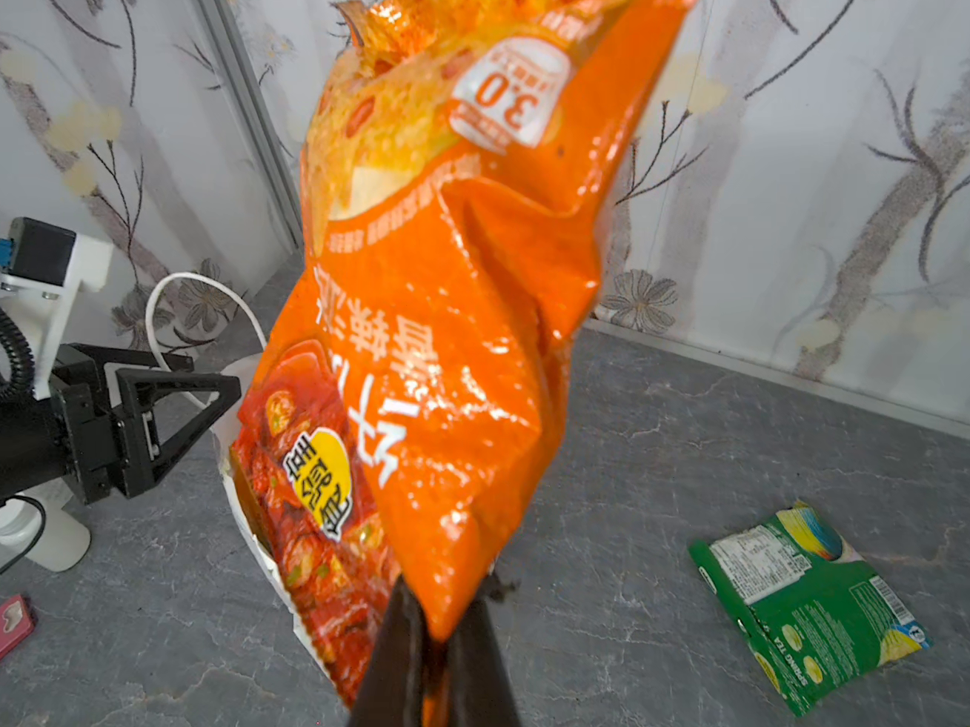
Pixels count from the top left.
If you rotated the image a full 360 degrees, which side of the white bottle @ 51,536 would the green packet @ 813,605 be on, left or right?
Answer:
right
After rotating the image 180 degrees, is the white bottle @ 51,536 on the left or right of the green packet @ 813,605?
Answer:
right
